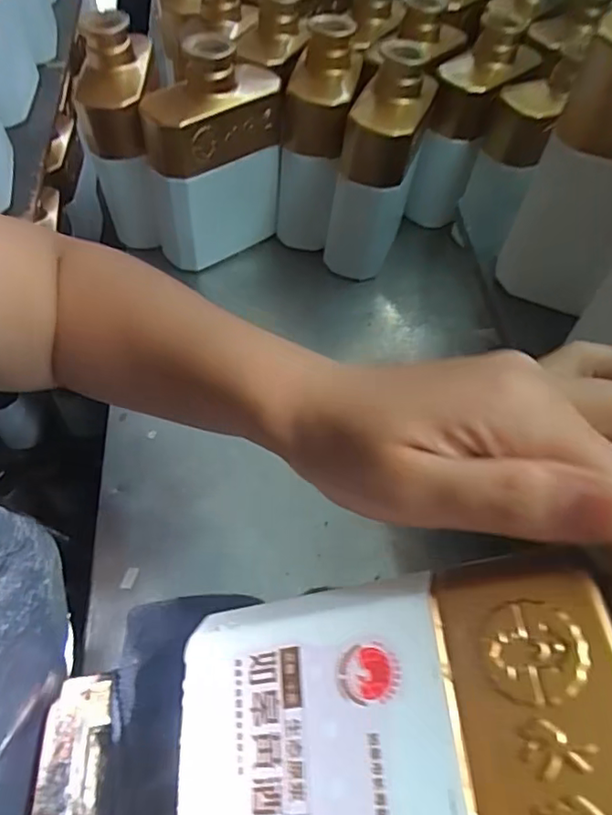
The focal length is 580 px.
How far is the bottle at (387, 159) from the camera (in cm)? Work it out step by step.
Edges: (409, 40), (345, 278)
Physical size ≈ 21.0 cm
Size in the image = √((409 − 345)² + (278 − 40)²) = 246 px
Depth = focal length × physical size ÷ size in the image = 580 × 21.0 ÷ 246 = 49.5 cm
